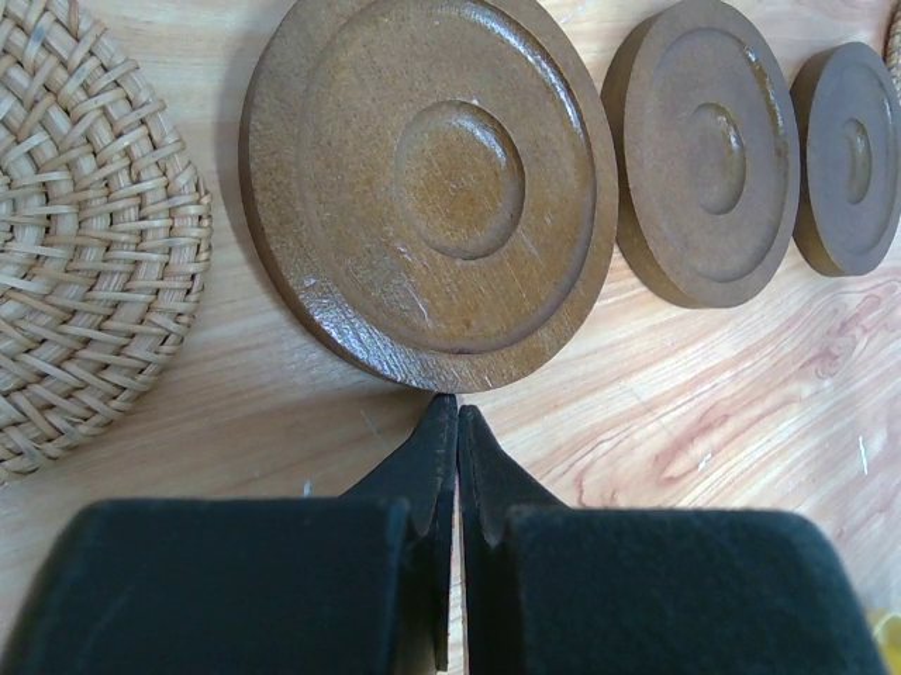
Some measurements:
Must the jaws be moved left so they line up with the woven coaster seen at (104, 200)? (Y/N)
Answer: Y
